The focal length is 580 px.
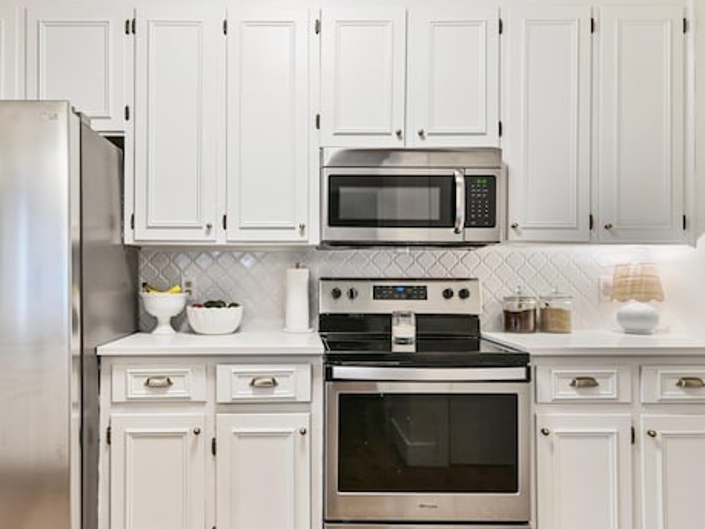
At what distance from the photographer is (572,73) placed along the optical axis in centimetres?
270

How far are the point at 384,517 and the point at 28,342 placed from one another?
1.40 meters

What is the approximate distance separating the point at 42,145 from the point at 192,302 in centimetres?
114

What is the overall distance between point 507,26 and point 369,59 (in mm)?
631

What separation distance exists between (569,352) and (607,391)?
0.21 meters

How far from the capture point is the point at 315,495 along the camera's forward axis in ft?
7.14

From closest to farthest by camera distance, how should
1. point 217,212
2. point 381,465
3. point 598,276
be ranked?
point 381,465
point 217,212
point 598,276

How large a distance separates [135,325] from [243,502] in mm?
1044

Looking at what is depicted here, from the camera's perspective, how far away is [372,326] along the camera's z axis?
2777mm

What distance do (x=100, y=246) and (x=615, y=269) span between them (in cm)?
239

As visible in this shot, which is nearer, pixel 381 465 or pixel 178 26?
pixel 381 465

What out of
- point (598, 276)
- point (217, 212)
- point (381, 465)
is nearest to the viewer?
point (381, 465)

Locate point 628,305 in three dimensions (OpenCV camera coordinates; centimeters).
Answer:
(128, 19, 283)

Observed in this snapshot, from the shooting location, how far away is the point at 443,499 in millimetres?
2161

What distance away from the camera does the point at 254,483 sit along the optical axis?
2161 mm

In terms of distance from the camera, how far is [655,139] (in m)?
2.72

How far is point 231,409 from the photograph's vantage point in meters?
2.18

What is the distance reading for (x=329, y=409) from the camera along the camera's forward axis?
216 centimetres

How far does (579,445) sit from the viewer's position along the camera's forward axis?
2.28m

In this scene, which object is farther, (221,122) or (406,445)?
(221,122)

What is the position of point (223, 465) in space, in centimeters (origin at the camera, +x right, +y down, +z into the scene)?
(-49, 76, 216)

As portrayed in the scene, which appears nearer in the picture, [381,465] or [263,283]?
[381,465]

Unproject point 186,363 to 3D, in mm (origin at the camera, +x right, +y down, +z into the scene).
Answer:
(-637, 380, 2177)
